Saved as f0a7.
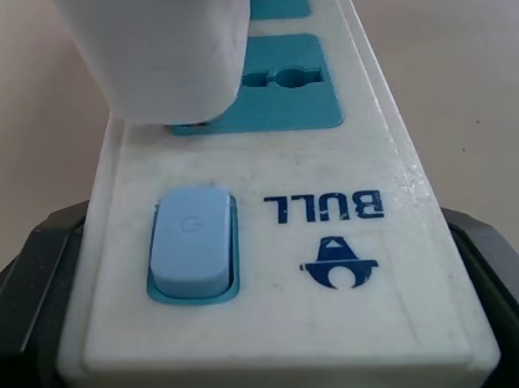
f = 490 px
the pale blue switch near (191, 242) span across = 11 millimetres
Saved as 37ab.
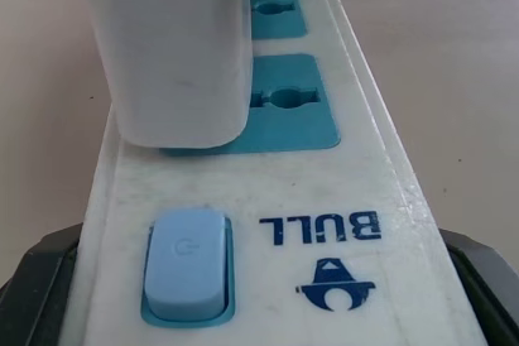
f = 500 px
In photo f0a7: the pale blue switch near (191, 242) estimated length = 17 millimetres
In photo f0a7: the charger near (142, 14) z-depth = 61 millimetres
